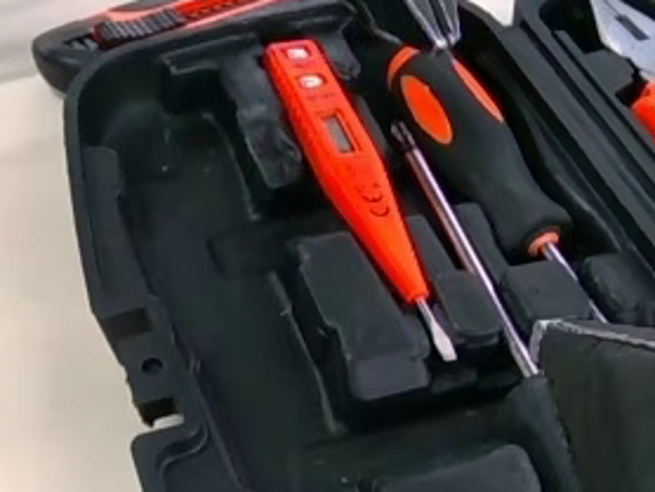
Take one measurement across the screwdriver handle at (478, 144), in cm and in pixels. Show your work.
Real size ≈ 2.3 cm
Edges: (435, 172), (507, 126)
Size in the image = √((507 − 435)² + (172 − 126)²) = 85 px
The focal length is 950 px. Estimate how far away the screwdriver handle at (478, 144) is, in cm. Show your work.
Depth = focal length × real size / size in the image = 950 × 2.3 / 85 = 25.7 cm
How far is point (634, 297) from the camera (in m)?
0.232
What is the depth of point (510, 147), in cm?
26.1
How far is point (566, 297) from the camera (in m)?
0.233
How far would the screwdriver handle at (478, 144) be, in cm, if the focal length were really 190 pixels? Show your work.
Depth = focal length × real size / size in the image = 190 × 2.3 / 85 = 5.1 cm
